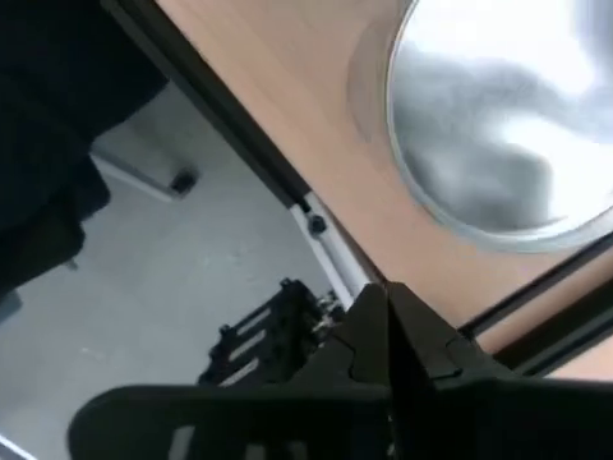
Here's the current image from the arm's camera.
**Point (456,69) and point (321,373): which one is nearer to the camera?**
Looks like point (321,373).

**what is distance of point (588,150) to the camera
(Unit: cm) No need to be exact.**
18cm from the camera.

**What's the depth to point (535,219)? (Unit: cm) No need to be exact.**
About 19cm.

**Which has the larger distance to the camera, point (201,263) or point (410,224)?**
Point (201,263) is the farther one.

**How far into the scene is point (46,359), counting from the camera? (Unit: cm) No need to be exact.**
Roughly 112cm from the viewpoint.

